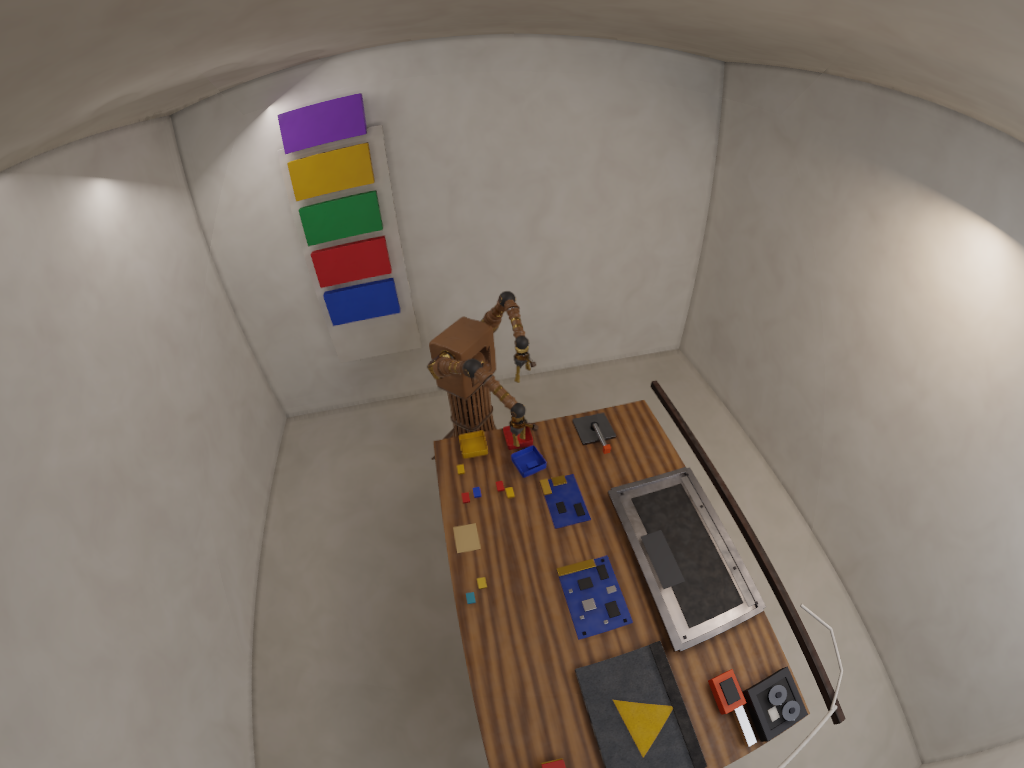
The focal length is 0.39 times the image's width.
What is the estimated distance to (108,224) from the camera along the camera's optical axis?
1177 millimetres

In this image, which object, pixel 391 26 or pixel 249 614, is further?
pixel 249 614

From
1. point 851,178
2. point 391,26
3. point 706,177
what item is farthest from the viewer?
point 706,177

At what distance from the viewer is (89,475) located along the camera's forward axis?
1000 mm

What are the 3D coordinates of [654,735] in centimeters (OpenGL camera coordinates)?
(52.7, -129.9, -99.7)

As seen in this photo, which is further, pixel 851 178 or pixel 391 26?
pixel 851 178

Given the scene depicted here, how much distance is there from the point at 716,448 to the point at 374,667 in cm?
300.1

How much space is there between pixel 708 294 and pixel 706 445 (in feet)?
4.53

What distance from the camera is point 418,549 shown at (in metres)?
2.49

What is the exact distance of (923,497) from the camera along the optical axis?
132.6 cm

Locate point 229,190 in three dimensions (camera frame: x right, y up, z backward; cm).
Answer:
(-197.3, 135.2, -205.9)

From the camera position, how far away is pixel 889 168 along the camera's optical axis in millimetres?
1220

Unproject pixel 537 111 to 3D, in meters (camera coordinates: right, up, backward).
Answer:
(0.173, 1.845, -2.257)

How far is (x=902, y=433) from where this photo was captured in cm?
149.9

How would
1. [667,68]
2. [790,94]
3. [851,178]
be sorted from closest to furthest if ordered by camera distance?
1. [851,178]
2. [790,94]
3. [667,68]

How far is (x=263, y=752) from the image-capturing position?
1.31 m

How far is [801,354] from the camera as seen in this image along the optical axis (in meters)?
2.31

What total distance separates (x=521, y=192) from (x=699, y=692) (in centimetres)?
308.5

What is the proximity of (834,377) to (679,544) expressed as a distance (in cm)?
162.0

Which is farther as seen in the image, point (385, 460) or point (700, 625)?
point (385, 460)

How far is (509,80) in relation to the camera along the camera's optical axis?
207.9 centimetres

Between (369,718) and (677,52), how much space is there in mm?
4833

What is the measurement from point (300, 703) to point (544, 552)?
6.068ft
